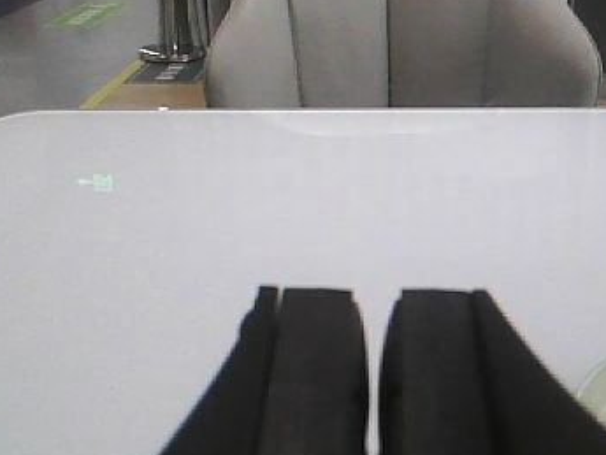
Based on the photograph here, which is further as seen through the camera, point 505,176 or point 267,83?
point 267,83

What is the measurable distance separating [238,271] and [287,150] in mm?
237

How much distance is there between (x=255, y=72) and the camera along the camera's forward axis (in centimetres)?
104.7

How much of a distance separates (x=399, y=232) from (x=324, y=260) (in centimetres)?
6.7

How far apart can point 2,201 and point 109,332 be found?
0.24m

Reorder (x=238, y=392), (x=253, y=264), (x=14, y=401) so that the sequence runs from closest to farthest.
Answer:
(x=238, y=392) < (x=14, y=401) < (x=253, y=264)

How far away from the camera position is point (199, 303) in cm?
54.7

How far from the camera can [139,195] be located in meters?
0.71

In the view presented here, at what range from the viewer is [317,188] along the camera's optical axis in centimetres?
70.6

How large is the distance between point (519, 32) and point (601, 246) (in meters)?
0.54

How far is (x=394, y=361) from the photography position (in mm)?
100

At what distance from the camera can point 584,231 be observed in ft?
1.99

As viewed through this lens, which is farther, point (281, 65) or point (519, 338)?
point (281, 65)

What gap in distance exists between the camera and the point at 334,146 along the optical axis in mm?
801

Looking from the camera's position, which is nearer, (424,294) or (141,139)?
(424,294)

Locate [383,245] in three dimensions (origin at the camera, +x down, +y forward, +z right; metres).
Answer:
(0.012, 0.605, 0.057)

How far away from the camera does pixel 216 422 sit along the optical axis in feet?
0.29

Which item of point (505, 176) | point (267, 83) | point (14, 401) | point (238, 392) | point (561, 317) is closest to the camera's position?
point (238, 392)

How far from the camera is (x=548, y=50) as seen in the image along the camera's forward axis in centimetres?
102.7

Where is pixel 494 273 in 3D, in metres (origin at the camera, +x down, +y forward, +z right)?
(0.030, 0.558, 0.125)

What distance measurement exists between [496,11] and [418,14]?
0.10m

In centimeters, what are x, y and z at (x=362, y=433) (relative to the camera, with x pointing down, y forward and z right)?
(2.1, 8.9, 0.6)

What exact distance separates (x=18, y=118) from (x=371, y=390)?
638mm
